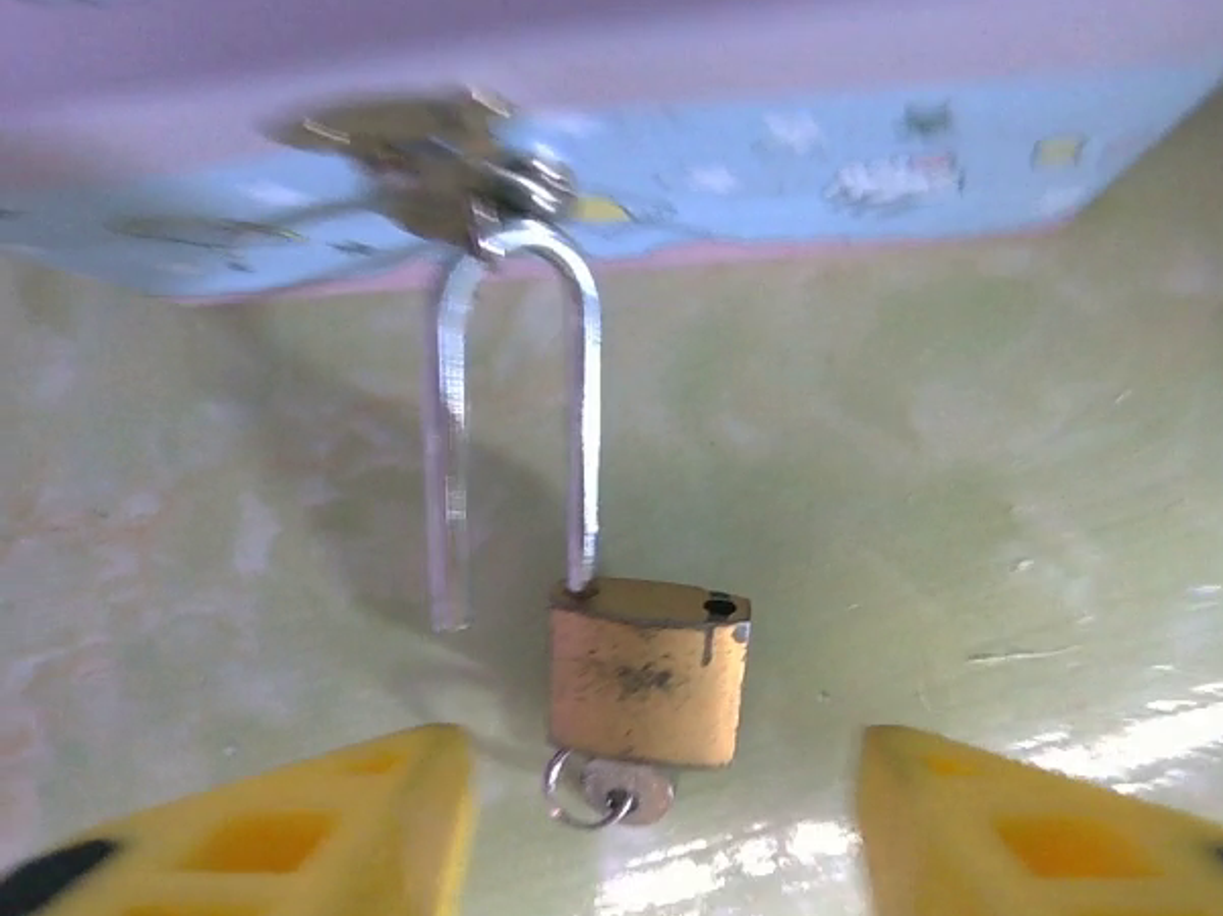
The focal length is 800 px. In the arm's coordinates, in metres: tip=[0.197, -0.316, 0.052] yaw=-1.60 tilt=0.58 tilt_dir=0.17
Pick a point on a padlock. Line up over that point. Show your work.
Padlock: at (646, 672)
Going straight down, the gripper lands at: (679, 679)
Error right in the picture ≈ -0.005 m
Error up in the picture ≈ 0.001 m
Picture right, in the arm's axes = (cos(yaw), sin(yaw)) = (cos(-1.60), sin(-1.60)) = (-0.029, -1.000)
Picture up, in the arm's axes = (-sin(yaw), cos(yaw)) = (1.000, -0.029)
Move = error right · picture right + error up · picture up = -0.005 · (-0.029, -1.000) + 0.001 · (1.000, -0.029) = (0.001, 0.005) m
New position = tip + move = (0.197, -0.316) + (0.001, 0.005) = (0.198, -0.311) m
Length of the move = √(0.001² + 0.005²) = 0.005 m
Lined up to begin with (within 0.02 m)? 0.005 < 0.02, so yes
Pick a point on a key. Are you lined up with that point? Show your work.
Key: at (601, 792)
Going straight down, the gripper lands at: (679, 679)
Error right in the picture ≈ -0.015 m
Error up in the picture ≈ -0.022 m
Picture right, in the arm's axes = (cos(yaw), sin(yaw)) = (cos(-1.60), sin(-1.60)) = (-0.029, -1.000)
Picture up, in the arm's axes = (-sin(yaw), cos(yaw)) = (1.000, -0.029)
Move = error right · picture right + error up · picture up = -0.015 · (-0.029, -1.000) + (-0.022) · (1.000, -0.029) = (-0.022, 0.016) m
New position = tip + move = (0.197, -0.316) + (-0.022, 0.016) = (0.175, -0.300) m
Length of the move = √((-0.022)² + 0.016²) = 0.027 m
Lined up (within 0.02 m)? 0.027 ≥ 0.02, so no
